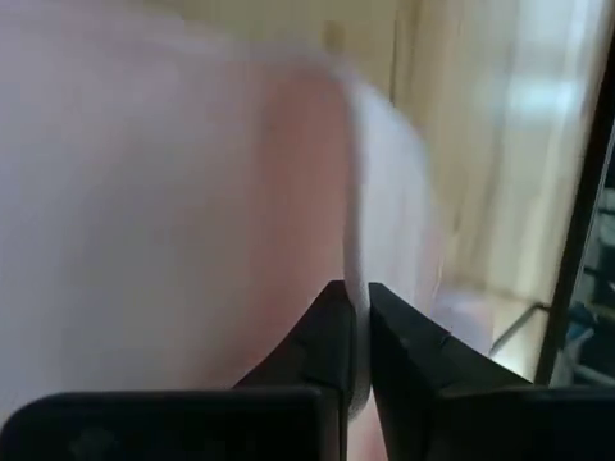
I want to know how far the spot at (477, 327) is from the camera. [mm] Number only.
298
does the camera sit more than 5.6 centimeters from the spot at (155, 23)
Yes
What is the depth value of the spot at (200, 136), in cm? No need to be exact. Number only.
13
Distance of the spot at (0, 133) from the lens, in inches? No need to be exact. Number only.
4
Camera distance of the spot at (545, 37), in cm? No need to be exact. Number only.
29
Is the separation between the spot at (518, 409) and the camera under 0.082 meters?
Yes
